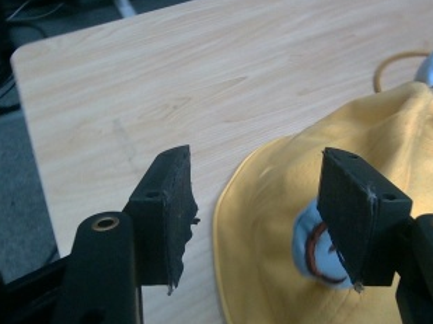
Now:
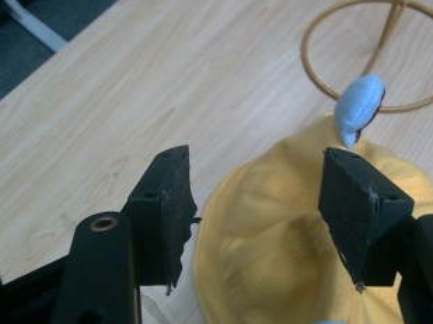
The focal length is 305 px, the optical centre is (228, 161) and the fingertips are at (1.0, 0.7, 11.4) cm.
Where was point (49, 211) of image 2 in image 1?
[106, 113]
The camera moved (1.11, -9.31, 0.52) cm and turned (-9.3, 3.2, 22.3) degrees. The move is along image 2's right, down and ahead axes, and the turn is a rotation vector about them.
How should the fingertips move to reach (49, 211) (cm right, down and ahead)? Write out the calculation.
In image 1: (106, 113)
Lens distortion: small
With the camera's turn undone = (106, 113) rotated by (9.3, -3.2, -22.3) degrees = (63, 117)
Parallax in y = 117 - 211 = -94 px
Pixels from centre = 117 - 161 = -44 px
Depth = (focal length * move down - pixels from centre * move ahead) / parallax = (305 * (-9.31) - (-44) * 0.52) / (-94) = (-2839.55 - (-22.88)) / (-94) = -2816.67 / (-94) = 30.0 cm
Right of the camera = (x - centre x) * depth / focal length = (49 - 228) * 30.0 / 305 = -17.6 cm
Down from the camera = (y - centre y) * depth / focal length = (211 - 161) * 30.0 / 305 = 4.9 cm
From the fingertips = (right, down, depth) - fingertips = (-17.6, 4.9, 30.0) - (1.0, 0.7, 11.4) = (-18.6, 4.2, 18.6) cm
Would closing now pinch that exact spot? no
